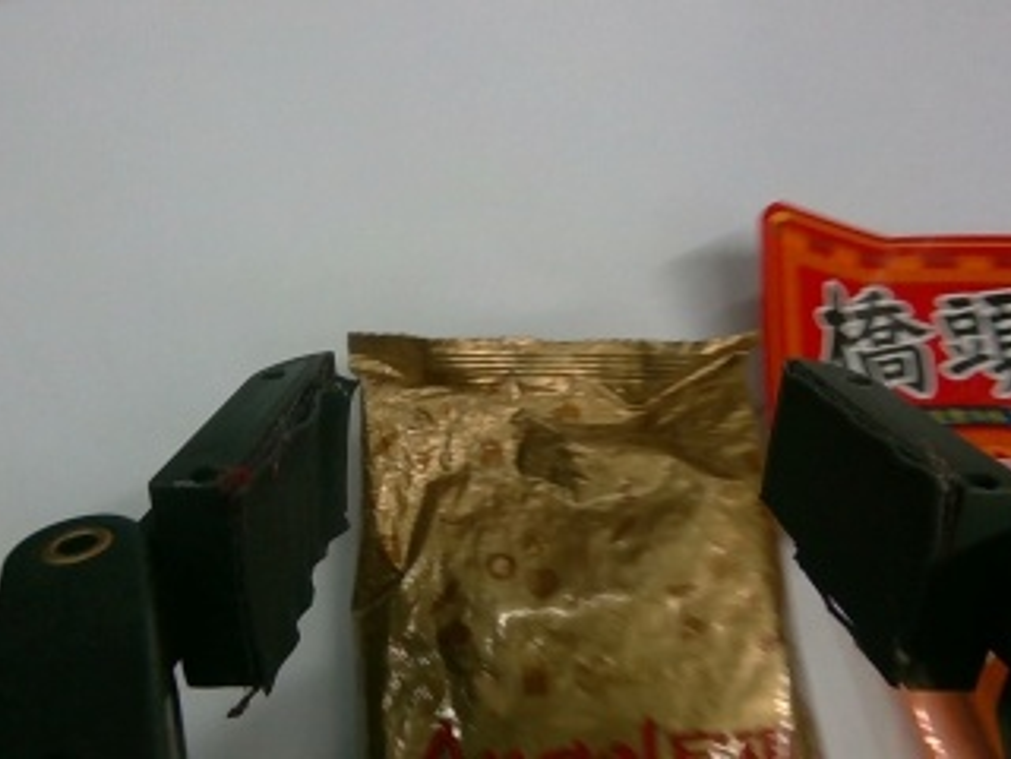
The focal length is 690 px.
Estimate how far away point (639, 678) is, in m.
0.124
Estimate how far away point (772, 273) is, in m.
0.173
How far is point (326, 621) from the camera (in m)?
0.144
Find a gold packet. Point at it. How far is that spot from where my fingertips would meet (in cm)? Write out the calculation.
Where the fingertips would meet: at (551, 425), depth ≈ 11.4 cm
Gold packet: at (567, 555), depth ≈ 13.2 cm
Ahead = object depth − fingertip depth = 13.2 − 11.4 = 1.8 cm
Right of the fingertips ≈ 0.5 cm
Down from the fingertips ≈ 2.6 cm
Straight-line distance = √(ahead² + right² + down²) = √(1.8² + 0.5² + 2.6²) = 3.2 cm
